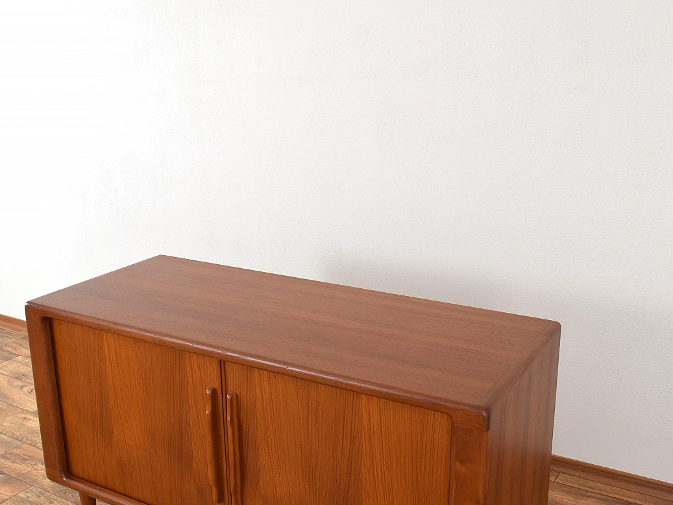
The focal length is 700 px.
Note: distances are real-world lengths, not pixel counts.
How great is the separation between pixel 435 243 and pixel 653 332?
67 centimetres

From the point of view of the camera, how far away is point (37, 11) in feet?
9.01

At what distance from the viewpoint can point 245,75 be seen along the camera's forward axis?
7.74 ft

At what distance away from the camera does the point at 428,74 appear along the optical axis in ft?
6.69

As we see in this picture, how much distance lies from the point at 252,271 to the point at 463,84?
2.64 ft

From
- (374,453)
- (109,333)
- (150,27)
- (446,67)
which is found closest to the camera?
(374,453)

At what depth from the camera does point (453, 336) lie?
1504 millimetres

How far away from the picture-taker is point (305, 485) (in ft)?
4.77

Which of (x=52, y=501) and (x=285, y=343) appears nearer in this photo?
(x=285, y=343)

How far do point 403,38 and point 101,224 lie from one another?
151cm

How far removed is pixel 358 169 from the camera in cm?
223

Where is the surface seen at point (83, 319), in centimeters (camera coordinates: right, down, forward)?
(-59, 15, 164)

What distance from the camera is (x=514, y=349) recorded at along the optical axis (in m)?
1.42

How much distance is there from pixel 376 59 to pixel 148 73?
94 centimetres

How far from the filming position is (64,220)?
2967 mm

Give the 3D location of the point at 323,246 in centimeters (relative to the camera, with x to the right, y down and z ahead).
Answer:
(-4, -2, 237)

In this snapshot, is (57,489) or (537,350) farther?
(57,489)

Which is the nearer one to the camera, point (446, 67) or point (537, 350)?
point (537, 350)

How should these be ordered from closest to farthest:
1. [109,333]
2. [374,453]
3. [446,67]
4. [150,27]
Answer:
[374,453], [109,333], [446,67], [150,27]

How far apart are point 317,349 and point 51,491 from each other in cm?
114

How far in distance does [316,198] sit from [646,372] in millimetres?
1143

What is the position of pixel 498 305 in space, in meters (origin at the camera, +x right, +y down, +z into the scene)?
(0.49, 0.16, 2.09)

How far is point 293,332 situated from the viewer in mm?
1535
